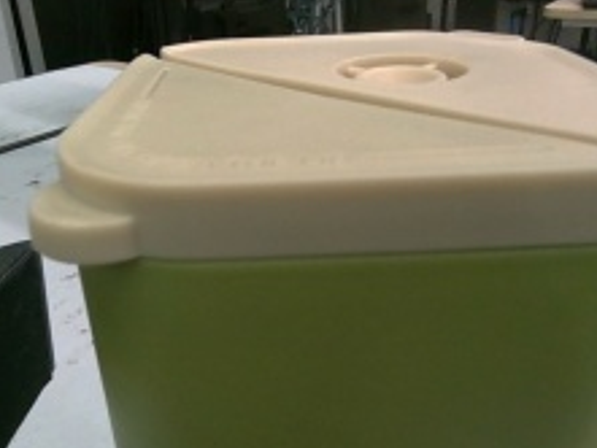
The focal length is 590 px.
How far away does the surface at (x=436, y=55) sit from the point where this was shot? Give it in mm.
79
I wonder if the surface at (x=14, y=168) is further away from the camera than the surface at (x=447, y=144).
yes
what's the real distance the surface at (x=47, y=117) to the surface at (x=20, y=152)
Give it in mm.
97
